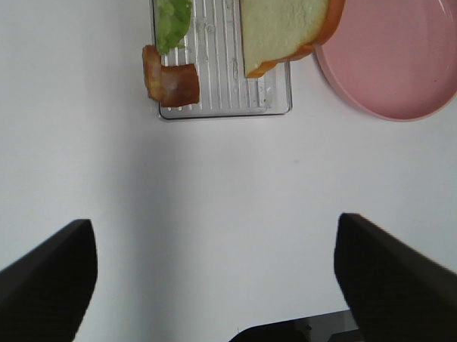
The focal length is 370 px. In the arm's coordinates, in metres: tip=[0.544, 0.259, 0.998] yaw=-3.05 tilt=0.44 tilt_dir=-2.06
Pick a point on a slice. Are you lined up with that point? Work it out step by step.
Slice: pixel (289, 15)
Spot straight below the gripper: (141, 174)
Error right in the picture ≈ 0.119 m
Error up in the picture ≈ 0.146 m
Picture right, in the arm's axes = (cos(yaw), sin(yaw)) = (cos(-3.05), sin(-3.05)) = (-0.996, -0.091)
Picture up, in the arm's axes = (-sin(yaw), cos(yaw)) = (0.091, -0.996)
Move = error right · picture right + error up · picture up = 0.119 · (-0.996, -0.091) + 0.146 · (0.091, -0.996) = (-0.105, -0.156) m
New position = tip + move = (0.544, 0.259) + (-0.105, -0.156) = (0.439, 0.103) m
Distance to move = √((-0.105)² + (-0.156)²) = 0.188 m
Lined up (within 0.02 m)? 0.188 ≥ 0.02, so no
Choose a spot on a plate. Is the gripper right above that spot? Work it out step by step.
Plate: pixel (389, 60)
Spot straight below the gripper: (141, 174)
Error right in the picture ≈ 0.291 m
Error up in the picture ≈ 0.135 m
Picture right, in the arm's axes = (cos(yaw), sin(yaw)) = (cos(-3.05), sin(-3.05)) = (-0.996, -0.091)
Picture up, in the arm's axes = (-sin(yaw), cos(yaw)) = (0.091, -0.996)
Move = error right · picture right + error up · picture up = 0.291 · (-0.996, -0.091) + 0.135 · (0.091, -0.996) = (-0.278, -0.161) m
New position = tip + move = (0.544, 0.259) + (-0.278, -0.161) = (0.266, 0.098) m
Distance to move = √((-0.278)² + (-0.161)²) = 0.321 m
Lined up (within 0.02 m)? 0.321 ≥ 0.02, so no
